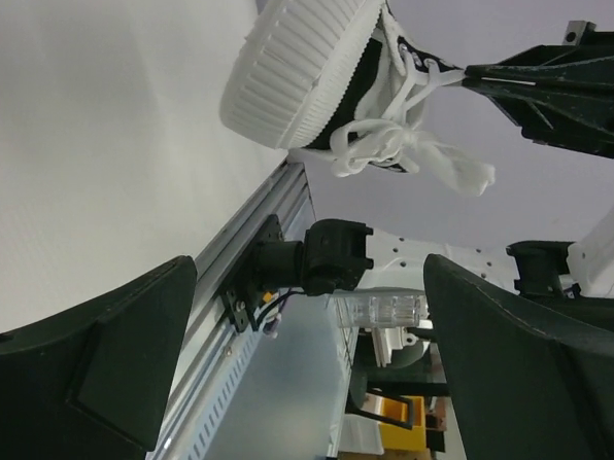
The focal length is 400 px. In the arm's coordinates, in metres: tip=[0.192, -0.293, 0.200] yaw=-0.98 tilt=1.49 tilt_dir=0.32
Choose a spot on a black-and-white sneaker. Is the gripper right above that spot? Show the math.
Black-and-white sneaker: pixel (331, 79)
Going straight down, the gripper lands: left of the image
Error right in the image ≈ 0.012 m
Error up in the image ≈ 0.095 m
Image right, in the arm's axes = (cos(yaw), sin(yaw)) = (cos(-0.98), sin(-0.98)) = (0.557, -0.830)
Image up, in the arm's axes = (-sin(yaw), cos(yaw)) = (0.830, 0.557)
Move = error right * image right + error up * image up = 0.012 * (0.557, -0.830) + 0.095 * (0.830, 0.557) = (0.086, 0.043) m
New position = tip + move = (0.192, -0.293) + (0.086, 0.043) = (0.278, -0.250) m
Distance to move = sqrt(0.086^2 + 0.043^2) = 0.096 m
Lined up (within 0.02 m)? 0.096 >= 0.02, so no
